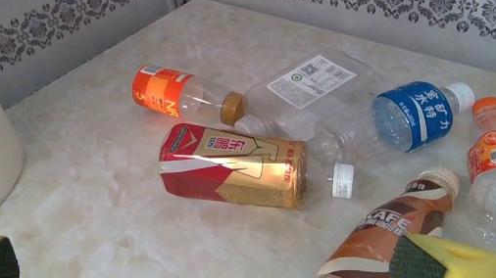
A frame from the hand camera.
A curtain drawn sideways across the camera's view hides the white label at (319, 75) sooner than the bottle at (491, 157). Was it drawn from the left or right?
Left.

Of the bottle at (491, 157) and the white label at (319, 75), how many sit further left in the photo than the white label at (319, 75): one or none?
None.

